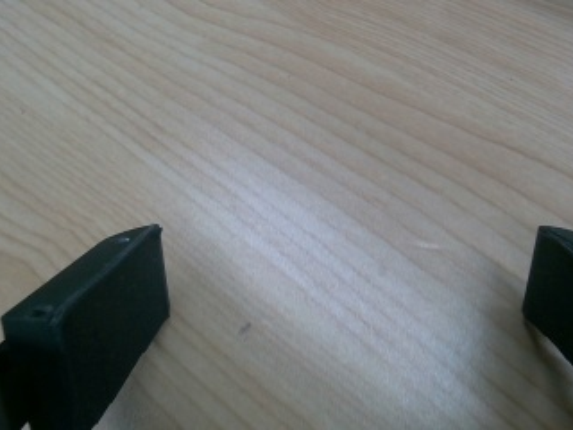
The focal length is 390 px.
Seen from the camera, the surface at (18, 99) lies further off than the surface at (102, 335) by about 3 in.
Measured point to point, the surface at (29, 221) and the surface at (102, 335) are 3 in apart.
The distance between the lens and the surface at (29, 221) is 4 in.
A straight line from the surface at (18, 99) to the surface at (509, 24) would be 7 in long.
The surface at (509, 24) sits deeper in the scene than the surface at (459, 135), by 1 in.
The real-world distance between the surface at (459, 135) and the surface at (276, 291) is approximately 3 in.
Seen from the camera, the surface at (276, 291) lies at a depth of 4 in.
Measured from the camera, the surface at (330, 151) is 5 in away.
